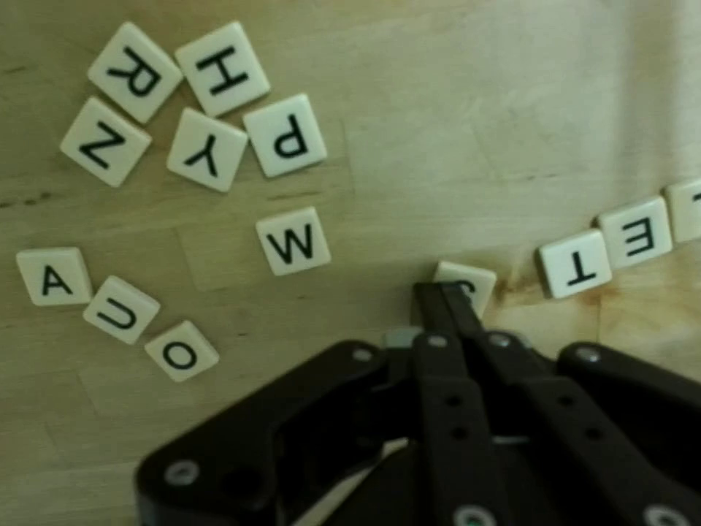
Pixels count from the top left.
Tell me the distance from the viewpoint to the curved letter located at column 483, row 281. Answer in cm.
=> 17.4
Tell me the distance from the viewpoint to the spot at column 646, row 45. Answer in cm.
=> 14.3
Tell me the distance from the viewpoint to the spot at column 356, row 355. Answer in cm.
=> 11.9
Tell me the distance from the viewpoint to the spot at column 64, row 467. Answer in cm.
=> 20.8
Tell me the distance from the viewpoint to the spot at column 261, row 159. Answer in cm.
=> 15.0
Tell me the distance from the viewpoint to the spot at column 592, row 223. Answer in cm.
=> 16.6
